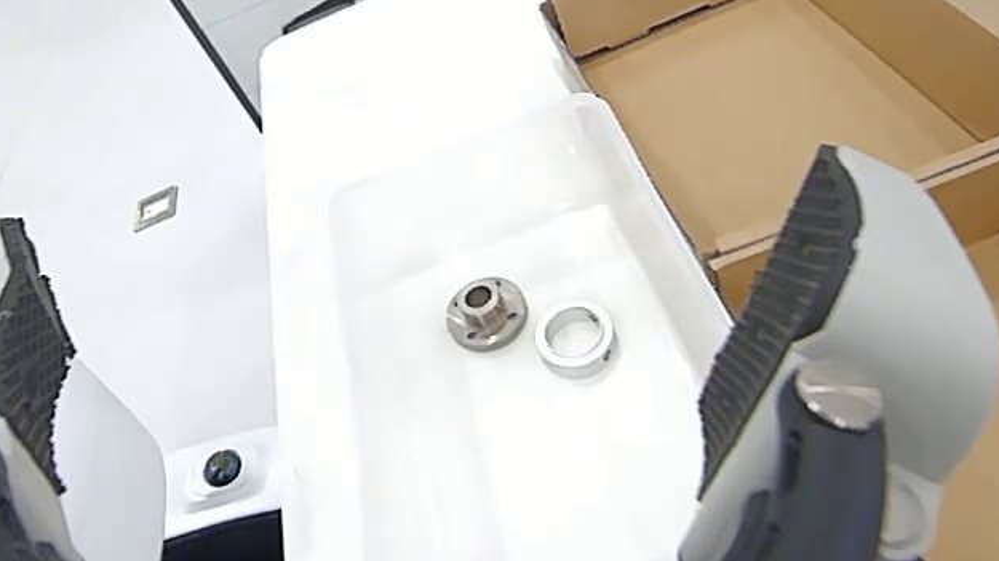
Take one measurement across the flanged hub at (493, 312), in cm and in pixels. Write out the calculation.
True size ≈ 5.4 cm
Edge pixels: (448, 323), (526, 305)
Size in the image = √((526 - 448)² + (323 - 305)²) = 80 px
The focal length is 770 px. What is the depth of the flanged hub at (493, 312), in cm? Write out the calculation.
Depth = focal length · true size / size in the image = 770 · 5.4 / 80 = 52.0 cm
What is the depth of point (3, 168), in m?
2.424
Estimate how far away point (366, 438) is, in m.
0.449
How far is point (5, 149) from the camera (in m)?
2.520
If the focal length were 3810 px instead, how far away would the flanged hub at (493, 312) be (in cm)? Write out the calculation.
Depth = focal length · true size / size in the image = 3810 · 5.4 / 80 = 257.2 cm
